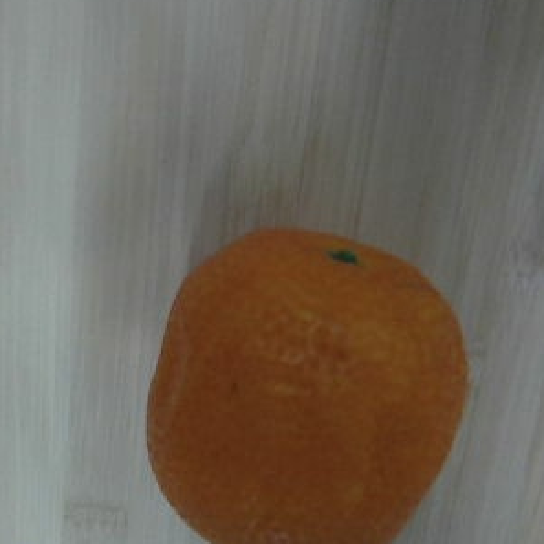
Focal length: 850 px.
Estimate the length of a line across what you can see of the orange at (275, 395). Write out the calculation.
True size ≈ 6.3 cm
Edge pixels: (158, 366), (453, 440)
Apparent size = √((453 - 158)² + (440 - 366)²) = 304 px
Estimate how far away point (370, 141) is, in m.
0.20
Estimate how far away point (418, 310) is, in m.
0.18
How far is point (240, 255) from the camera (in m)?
0.18
